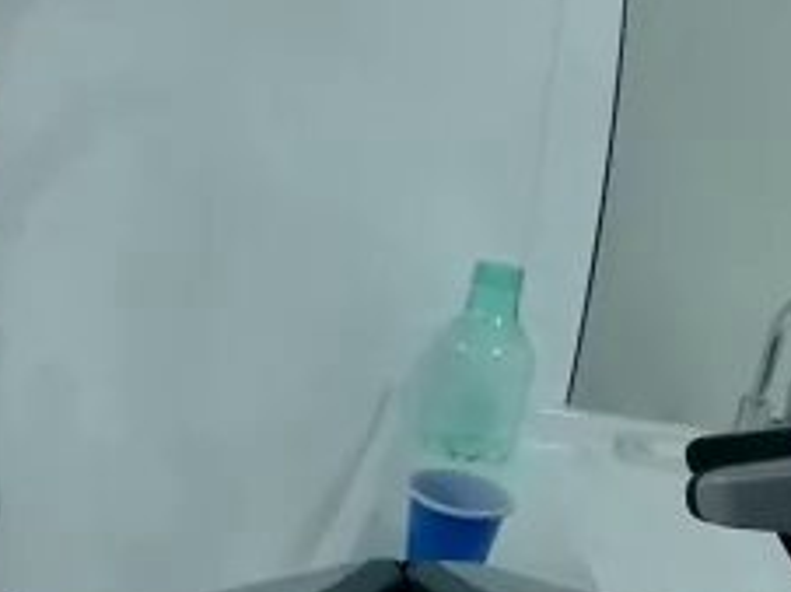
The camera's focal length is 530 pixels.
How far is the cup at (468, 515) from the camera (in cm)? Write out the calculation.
True span ≈ 6.0 cm
Edge pixels: (407, 511), (501, 518)
Span in pixels = sqrt((501 - 407)^2 + (518 - 511)^2) = 94 px
Depth = focal length * true span / span in pixels = 530 * 6.0 / 94 = 33.8 cm
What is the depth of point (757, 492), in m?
0.20
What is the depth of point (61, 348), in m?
0.89
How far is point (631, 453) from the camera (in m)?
0.66
